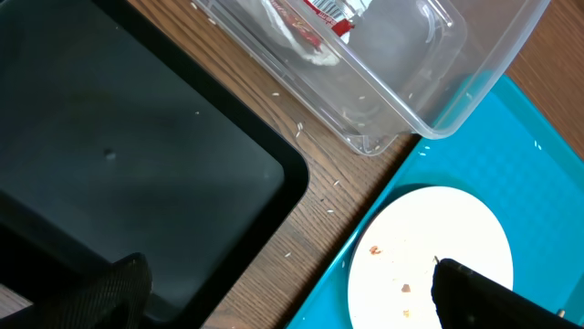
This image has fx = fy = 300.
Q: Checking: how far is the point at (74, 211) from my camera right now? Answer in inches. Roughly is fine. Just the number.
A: 9
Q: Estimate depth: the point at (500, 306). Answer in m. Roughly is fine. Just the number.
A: 0.07
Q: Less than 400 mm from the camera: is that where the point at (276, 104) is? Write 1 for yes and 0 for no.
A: 1
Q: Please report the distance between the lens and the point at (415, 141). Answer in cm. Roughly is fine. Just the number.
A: 30
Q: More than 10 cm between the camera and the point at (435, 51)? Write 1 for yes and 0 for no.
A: 1
